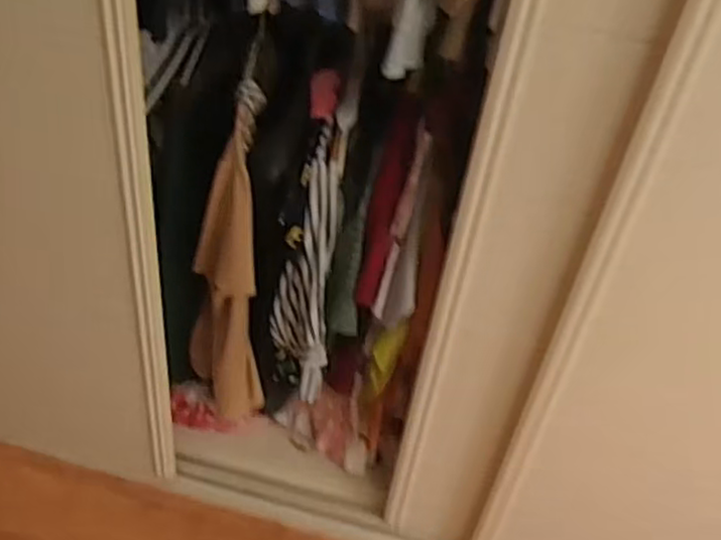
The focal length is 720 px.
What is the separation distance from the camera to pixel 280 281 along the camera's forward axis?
1.26 meters

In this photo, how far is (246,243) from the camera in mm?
1239

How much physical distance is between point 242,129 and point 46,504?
929 mm

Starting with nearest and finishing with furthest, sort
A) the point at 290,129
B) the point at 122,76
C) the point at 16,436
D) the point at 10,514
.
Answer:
the point at 122,76
the point at 290,129
the point at 10,514
the point at 16,436

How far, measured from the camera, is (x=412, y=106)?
115.0cm

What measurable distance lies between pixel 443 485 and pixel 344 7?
0.92m

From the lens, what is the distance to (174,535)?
1533 mm

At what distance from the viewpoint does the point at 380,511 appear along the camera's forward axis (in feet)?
5.19

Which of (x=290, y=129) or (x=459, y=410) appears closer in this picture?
(x=290, y=129)

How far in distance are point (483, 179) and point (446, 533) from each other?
0.86m

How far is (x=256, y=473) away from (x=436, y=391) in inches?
21.81

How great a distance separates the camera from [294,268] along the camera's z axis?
123.5 cm

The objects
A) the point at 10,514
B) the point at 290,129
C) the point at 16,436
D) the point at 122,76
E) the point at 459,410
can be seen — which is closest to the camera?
the point at 122,76

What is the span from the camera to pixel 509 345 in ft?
3.96

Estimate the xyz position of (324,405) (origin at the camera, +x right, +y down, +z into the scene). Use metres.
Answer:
(-0.079, 0.294, 1.570)

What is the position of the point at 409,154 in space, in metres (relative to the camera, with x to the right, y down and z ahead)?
(0.078, -0.183, 1.146)

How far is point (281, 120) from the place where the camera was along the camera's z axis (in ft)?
3.80

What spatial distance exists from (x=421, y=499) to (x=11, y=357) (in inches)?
39.47

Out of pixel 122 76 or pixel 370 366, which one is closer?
pixel 122 76

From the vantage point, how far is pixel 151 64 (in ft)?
4.13

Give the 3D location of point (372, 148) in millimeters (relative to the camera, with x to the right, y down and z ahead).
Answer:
(19, -196, 1164)

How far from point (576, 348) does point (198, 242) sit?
26.51 inches

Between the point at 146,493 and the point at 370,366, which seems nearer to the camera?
the point at 370,366
